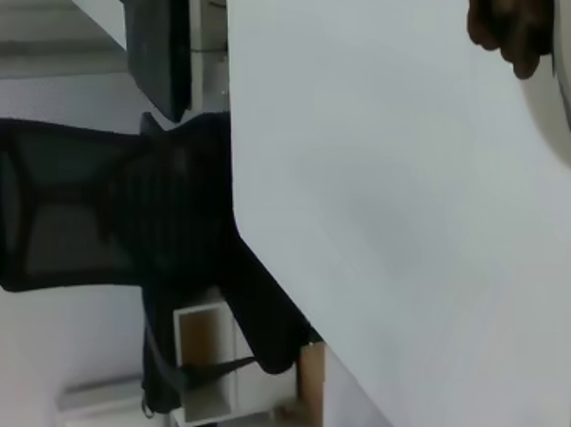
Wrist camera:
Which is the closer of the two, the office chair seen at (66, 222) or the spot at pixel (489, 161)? the spot at pixel (489, 161)
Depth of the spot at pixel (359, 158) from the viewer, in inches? 22.4 inches
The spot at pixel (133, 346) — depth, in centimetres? 281.8 centimetres
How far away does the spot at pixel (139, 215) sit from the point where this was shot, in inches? 78.1 inches
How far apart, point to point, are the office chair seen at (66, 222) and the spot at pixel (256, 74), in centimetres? 130.4 centimetres
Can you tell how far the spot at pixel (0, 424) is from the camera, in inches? 107.3 inches
